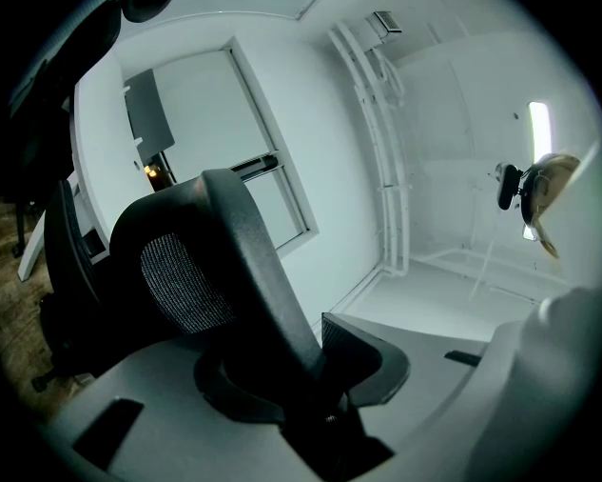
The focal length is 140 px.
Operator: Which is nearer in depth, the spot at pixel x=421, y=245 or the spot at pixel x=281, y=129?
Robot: In the depth comparison of the spot at pixel x=421, y=245 and the spot at pixel x=281, y=129, the closer one is the spot at pixel x=281, y=129.
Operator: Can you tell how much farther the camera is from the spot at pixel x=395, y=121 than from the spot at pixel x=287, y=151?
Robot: Along the depth axis, the spot at pixel x=395, y=121 lies beyond the spot at pixel x=287, y=151 by 10.3 inches.
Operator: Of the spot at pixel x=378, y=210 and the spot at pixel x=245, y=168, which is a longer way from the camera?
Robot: Checking the spot at pixel x=378, y=210 against the spot at pixel x=245, y=168, the farther from the camera turns out to be the spot at pixel x=378, y=210.
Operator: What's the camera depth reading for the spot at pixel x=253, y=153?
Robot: The spot at pixel x=253, y=153 has a depth from the camera of 41.6 inches.
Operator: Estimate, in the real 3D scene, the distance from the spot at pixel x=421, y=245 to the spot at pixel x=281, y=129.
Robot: The segment joining the spot at pixel x=421, y=245 and the spot at pixel x=281, y=129 has a length of 99.6 inches.
